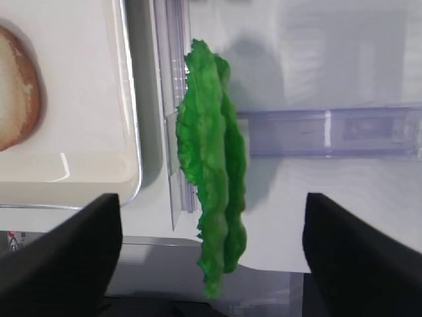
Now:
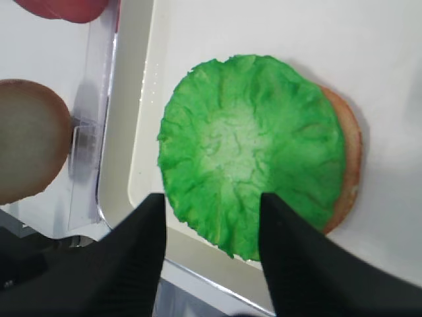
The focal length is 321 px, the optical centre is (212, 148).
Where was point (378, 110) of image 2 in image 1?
[30, 25]
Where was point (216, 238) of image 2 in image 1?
out of view
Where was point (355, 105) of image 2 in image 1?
[15, 25]
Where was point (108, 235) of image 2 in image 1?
on the gripper
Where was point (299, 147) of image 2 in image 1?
out of view
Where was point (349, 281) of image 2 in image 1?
on the gripper
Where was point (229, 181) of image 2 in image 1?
out of view
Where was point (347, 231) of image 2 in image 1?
[50, 125]
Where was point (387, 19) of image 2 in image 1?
out of view
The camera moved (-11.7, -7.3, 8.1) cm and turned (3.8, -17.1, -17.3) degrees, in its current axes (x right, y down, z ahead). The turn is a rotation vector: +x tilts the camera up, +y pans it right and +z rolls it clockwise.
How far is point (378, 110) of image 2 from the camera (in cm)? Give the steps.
Same point in image 1: (30, 25)
Lens distortion: small
Corrected for the turn = (30, 25) rotated by (-3.8, 17.1, 17.3) degrees = (178, 30)
Shift in x = 178 - 378 = -200 px
Pixels from centre = 178 - 212 = -34 px
Depth = (focal length · move right - pixels from centre · move ahead) / shift = (321 · (-11.7) - (-34) · 8.1) / (-200) = (-3755.7 - (-275.4)) / (-200) = -3480.3 / (-200) = 17.4 cm
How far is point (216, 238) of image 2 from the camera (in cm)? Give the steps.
Same point in image 1: out of view, so can't triangulate
Depth by eye ≈ 20.1 cm
